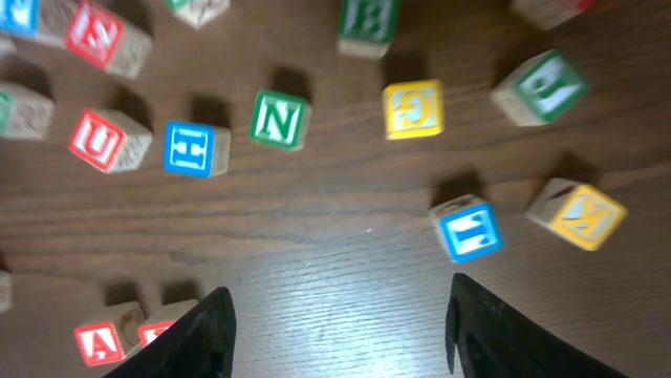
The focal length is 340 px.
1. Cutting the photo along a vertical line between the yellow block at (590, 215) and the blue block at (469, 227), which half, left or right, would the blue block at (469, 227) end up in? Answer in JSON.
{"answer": "left"}
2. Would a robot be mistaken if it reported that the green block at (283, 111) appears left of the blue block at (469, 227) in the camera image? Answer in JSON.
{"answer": "no"}
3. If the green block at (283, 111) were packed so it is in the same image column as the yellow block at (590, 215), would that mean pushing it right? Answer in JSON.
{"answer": "yes"}
